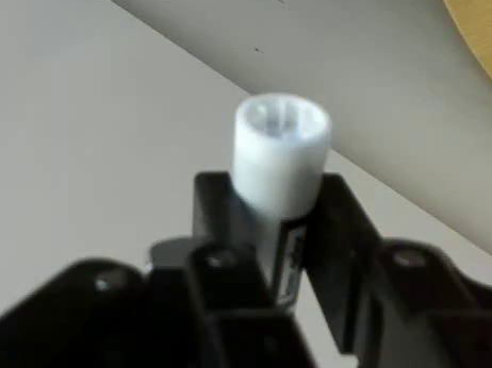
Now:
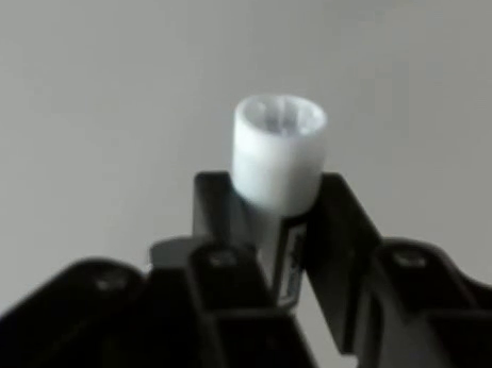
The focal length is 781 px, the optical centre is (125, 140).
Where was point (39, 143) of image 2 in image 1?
out of view
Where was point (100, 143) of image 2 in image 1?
out of view
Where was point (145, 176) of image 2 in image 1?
out of view
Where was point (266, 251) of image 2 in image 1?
on the gripper
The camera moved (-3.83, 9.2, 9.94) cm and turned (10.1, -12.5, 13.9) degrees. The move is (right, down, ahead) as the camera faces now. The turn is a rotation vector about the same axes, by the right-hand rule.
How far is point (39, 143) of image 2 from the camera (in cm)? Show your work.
Match in image 1: out of view, so can't triangulate
Depth ≈ 27.8 cm
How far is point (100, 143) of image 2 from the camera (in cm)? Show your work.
Match in image 1: out of view, so can't triangulate
Depth ≈ 28.1 cm
